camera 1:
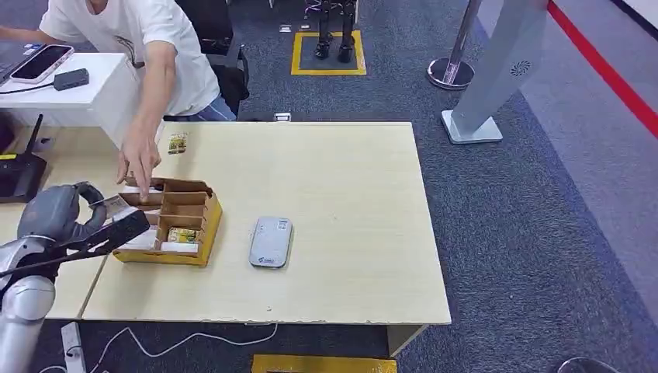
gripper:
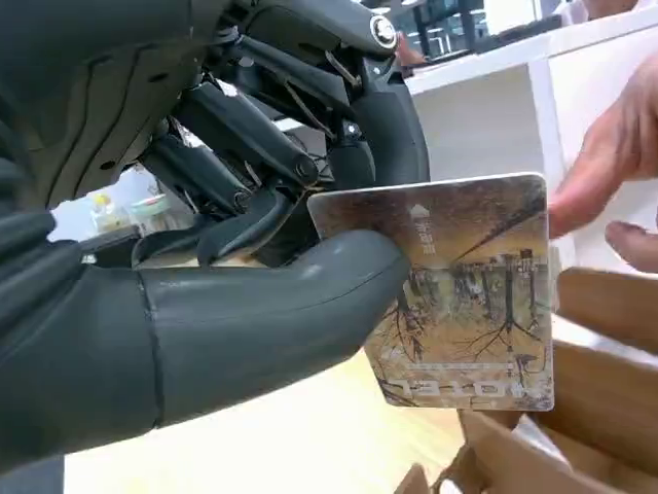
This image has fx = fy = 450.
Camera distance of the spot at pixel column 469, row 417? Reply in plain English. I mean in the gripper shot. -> The spot at pixel column 469, row 417 sits 182 millimetres from the camera.
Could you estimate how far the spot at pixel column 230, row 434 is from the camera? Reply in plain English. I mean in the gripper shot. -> The photo places the spot at pixel column 230, row 434 at a depth of 410 millimetres.
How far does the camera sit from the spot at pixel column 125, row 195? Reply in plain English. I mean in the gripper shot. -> The distance between the lens and the spot at pixel column 125, row 195 is 1343 millimetres.
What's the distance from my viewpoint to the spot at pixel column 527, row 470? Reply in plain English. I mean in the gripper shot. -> From the lens, the spot at pixel column 527, row 470 is about 163 millimetres away.
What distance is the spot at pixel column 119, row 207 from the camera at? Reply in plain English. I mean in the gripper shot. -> From the look of it, the spot at pixel column 119, row 207 is 1329 millimetres from the camera.
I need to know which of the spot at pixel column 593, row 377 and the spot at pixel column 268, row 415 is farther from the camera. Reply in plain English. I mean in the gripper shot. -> Checking the spot at pixel column 593, row 377 against the spot at pixel column 268, row 415, the farther from the camera turns out to be the spot at pixel column 268, row 415.
